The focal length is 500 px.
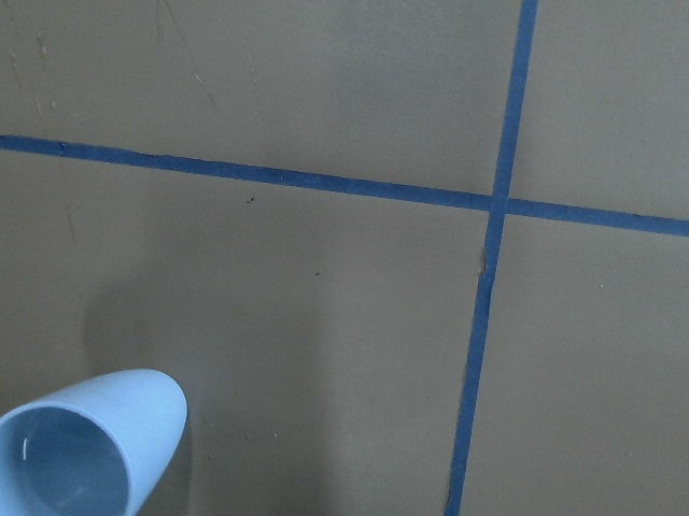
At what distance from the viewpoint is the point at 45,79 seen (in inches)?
12.74

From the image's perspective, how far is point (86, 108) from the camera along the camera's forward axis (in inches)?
12.73

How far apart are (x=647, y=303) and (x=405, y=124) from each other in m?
0.19

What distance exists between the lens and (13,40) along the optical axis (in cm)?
32.3

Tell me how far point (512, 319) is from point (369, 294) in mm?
93

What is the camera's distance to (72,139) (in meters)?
0.33

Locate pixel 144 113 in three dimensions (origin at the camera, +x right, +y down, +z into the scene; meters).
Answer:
(-0.130, -0.093, 0.322)

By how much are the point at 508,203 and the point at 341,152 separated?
11.1cm

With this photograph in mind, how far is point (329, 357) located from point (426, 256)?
9.1 centimetres

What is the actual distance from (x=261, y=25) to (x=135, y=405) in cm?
23.8

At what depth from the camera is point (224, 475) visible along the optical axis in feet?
1.09

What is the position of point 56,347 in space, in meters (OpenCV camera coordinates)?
(-0.193, 0.061, 0.332)

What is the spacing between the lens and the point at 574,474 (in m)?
0.32

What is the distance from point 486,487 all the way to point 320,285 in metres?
0.17

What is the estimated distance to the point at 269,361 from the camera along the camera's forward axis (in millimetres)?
327

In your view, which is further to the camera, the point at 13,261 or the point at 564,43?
the point at 13,261

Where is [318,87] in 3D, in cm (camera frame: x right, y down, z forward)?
(-1.8, -10.7, 31.7)

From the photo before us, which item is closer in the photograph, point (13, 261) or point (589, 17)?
point (589, 17)

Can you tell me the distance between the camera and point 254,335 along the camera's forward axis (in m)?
0.33

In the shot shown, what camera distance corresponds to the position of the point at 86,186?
32.6 centimetres
